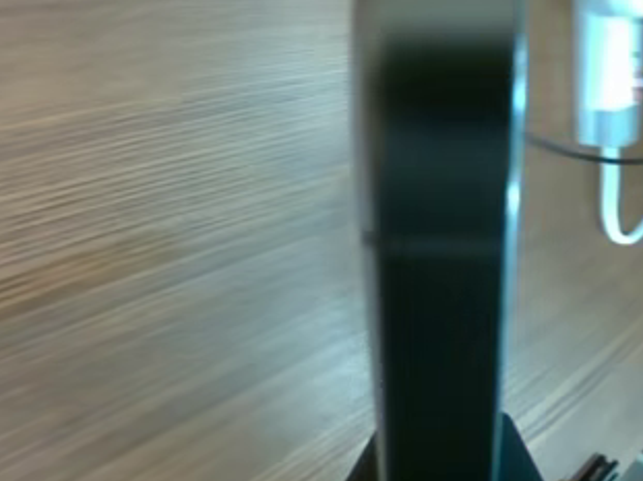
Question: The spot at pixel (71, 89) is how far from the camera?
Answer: The distance from the camera to the spot at pixel (71, 89) is 0.261 m.

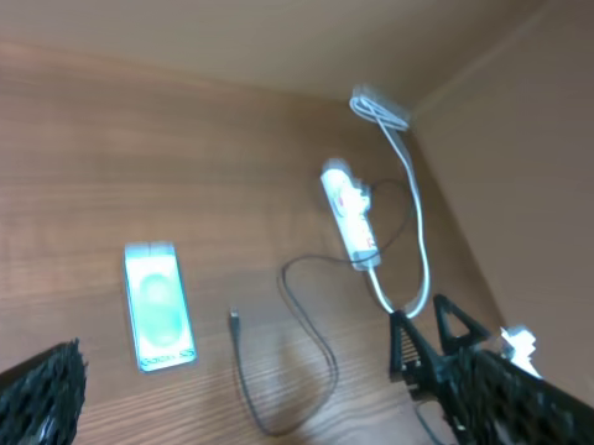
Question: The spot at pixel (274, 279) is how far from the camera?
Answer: The distance from the camera to the spot at pixel (274, 279) is 0.620 m.

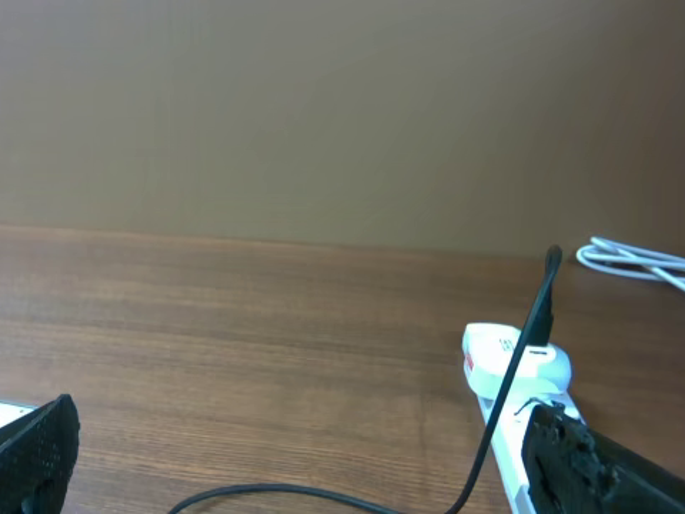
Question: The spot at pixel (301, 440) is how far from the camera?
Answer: The distance from the camera to the spot at pixel (301, 440) is 0.329 m.

